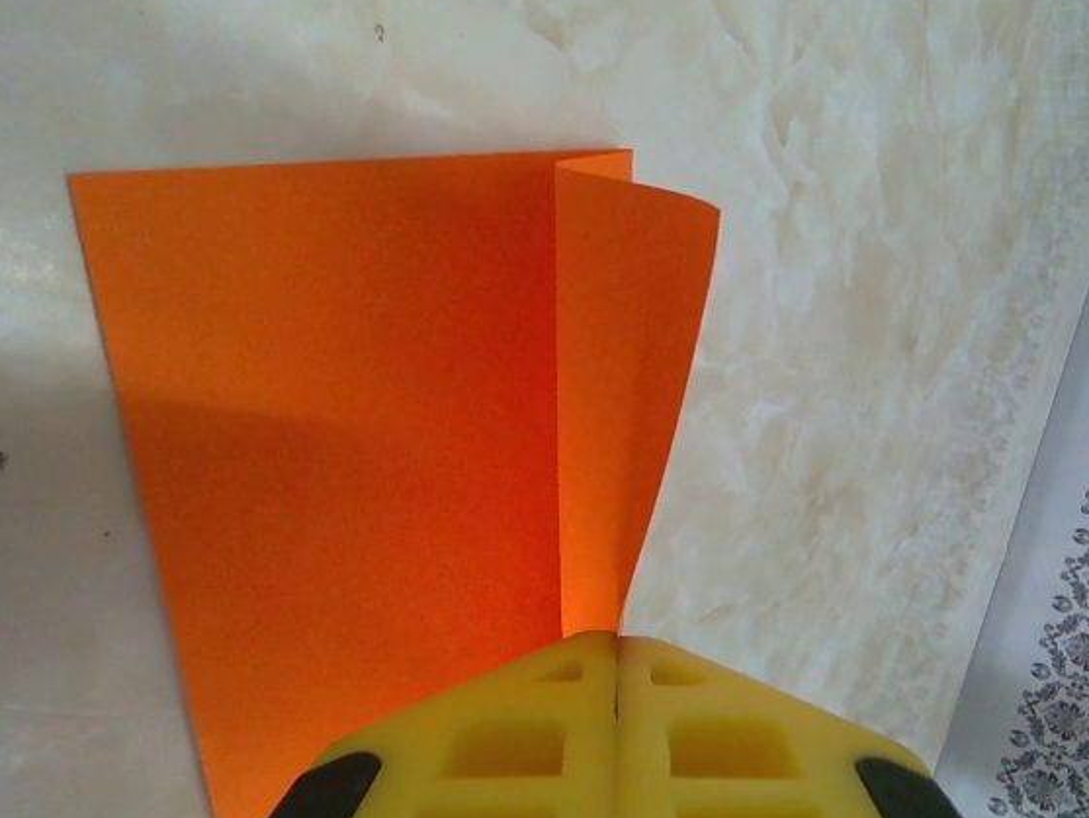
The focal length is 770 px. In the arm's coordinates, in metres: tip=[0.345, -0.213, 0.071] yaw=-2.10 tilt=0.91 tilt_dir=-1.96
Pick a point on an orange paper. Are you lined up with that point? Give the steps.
Orange paper: at (399, 376)
Where the gripper would land if lowered vertically: (358, 535)
Gap right in the picture ≈ 0.010 m
Gap up in the picture ≈ 0.024 m
Picture right, in the arm's axes = (cos(yaw), sin(yaw)) = (cos(-2.10), sin(-2.10)) = (-0.505, -0.863)
Picture up, in the arm's axes = (-sin(yaw), cos(yaw)) = (0.863, -0.505)
Move = gap right * picture right + gap up * picture up = 0.010 * (-0.505, -0.863) + 0.024 * (0.863, -0.505) = (0.016, -0.021) m
Target = tip + move = (0.345, -0.213) + (0.016, -0.021) = (0.361, -0.234) m
Distance to move = sqrt(0.016^2 + (-0.021)^2) = 0.026 m
Lined up (within 0.02 m)? 0.026 >= 0.02, so no
